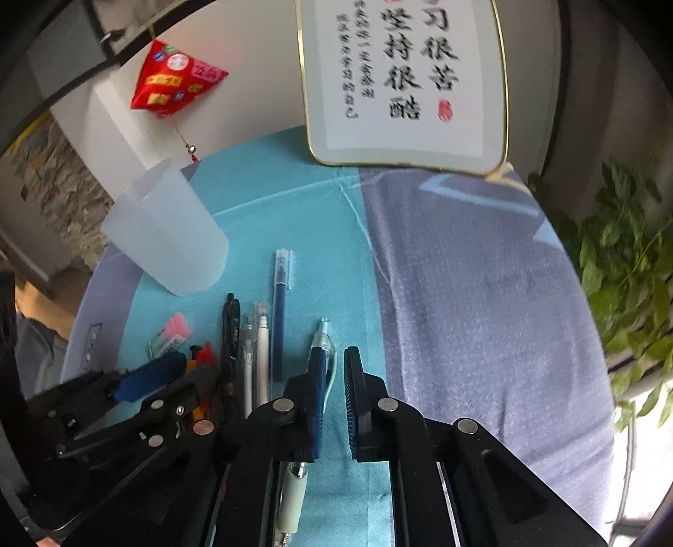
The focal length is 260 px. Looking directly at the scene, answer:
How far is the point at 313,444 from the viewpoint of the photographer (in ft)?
0.23

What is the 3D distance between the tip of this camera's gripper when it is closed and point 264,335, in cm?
5.1

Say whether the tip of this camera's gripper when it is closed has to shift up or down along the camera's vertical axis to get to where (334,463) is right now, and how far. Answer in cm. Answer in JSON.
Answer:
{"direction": "down", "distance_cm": 5.3}

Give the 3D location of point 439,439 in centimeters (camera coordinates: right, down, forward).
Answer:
(3.3, 4.7, 6.6)

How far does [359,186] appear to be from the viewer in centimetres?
21.4

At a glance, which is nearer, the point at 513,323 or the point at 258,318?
the point at 513,323

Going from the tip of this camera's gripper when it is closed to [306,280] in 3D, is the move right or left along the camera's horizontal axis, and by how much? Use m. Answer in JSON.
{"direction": "left", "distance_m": 0.021}

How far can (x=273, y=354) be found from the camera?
0.15 m

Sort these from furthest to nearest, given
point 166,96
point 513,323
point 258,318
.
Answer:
point 166,96
point 258,318
point 513,323

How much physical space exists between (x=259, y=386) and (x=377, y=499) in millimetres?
90

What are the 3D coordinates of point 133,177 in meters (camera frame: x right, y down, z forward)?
(-0.566, -0.310, 0.519)

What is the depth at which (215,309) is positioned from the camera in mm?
182

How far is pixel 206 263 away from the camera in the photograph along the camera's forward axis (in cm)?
18.4

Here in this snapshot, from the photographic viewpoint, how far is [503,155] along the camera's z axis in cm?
16.9

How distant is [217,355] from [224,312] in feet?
0.10

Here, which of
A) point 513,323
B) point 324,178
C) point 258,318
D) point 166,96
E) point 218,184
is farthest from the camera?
point 166,96

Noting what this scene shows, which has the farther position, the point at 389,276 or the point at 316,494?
the point at 389,276

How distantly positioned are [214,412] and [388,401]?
0.363 feet

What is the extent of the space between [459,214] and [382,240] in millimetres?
65

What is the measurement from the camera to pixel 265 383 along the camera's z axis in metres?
0.14

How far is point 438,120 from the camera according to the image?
0.578ft

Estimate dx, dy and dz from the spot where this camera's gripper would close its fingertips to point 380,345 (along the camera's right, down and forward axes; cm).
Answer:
(2.5, -0.4, 1.1)

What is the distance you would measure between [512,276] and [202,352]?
210mm

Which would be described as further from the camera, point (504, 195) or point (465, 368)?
point (504, 195)

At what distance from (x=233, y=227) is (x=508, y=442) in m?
0.27

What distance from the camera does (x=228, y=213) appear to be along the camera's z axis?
0.793 feet

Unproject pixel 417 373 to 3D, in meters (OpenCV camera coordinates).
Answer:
(0.043, 0.045, 0.127)
